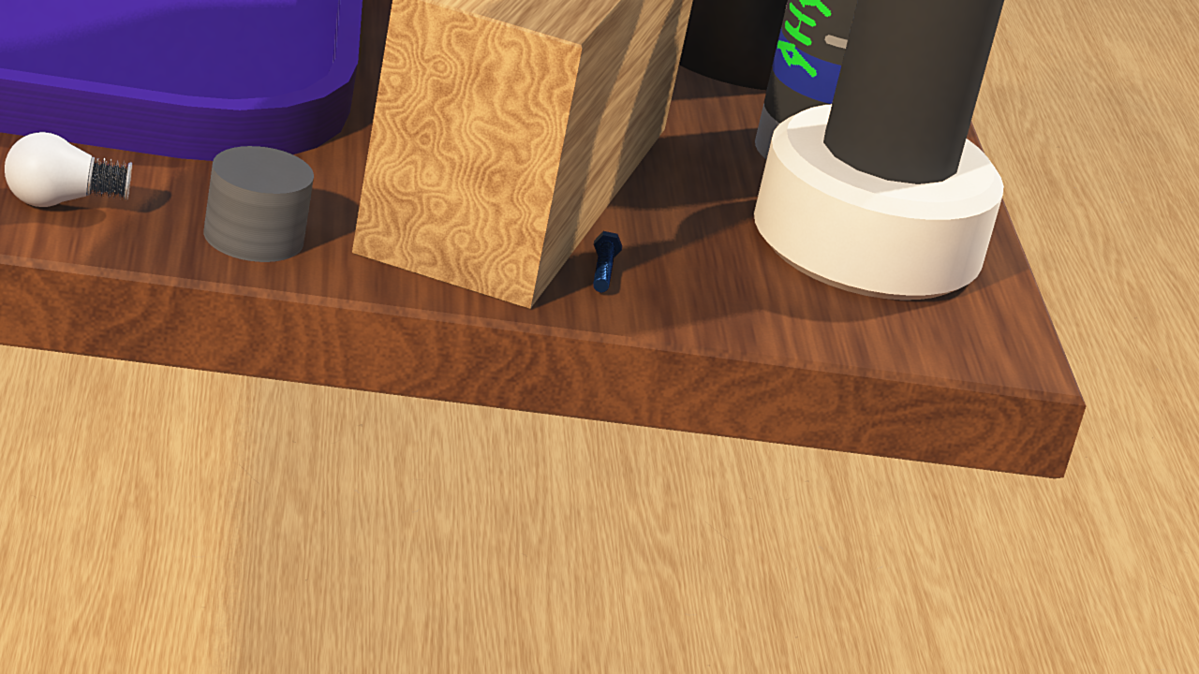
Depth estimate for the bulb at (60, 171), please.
Roughly 827 millimeters
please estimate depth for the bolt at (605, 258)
Roughly 864 millimeters
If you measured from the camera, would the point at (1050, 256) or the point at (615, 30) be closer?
The point at (615, 30)
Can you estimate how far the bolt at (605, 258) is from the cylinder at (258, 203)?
Roughly 110 millimeters
